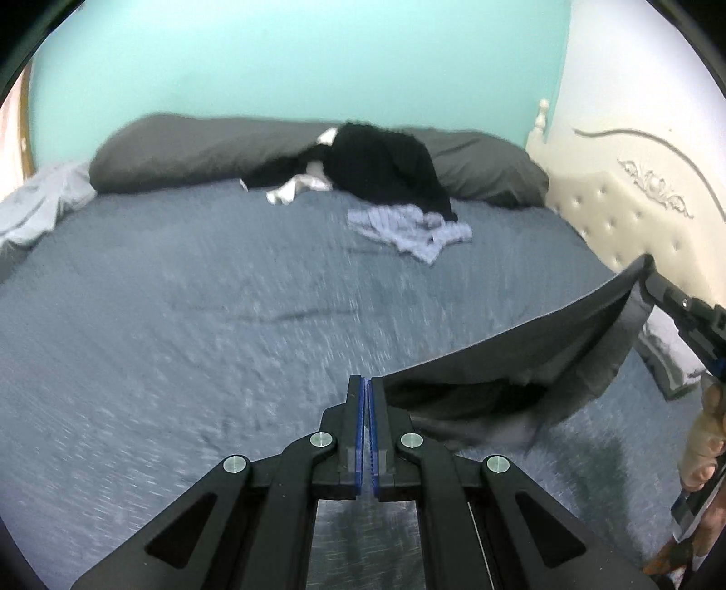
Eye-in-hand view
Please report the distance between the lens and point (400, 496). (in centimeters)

6.4 cm.

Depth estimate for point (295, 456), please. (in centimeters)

Point (295, 456) sits about 6.9 cm away.

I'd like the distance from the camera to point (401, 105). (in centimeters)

Its depth is about 92.5 cm.

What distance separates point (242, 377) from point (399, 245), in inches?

My estimate is 15.9 in.

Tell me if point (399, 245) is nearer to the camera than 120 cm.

yes

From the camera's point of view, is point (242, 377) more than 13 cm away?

yes

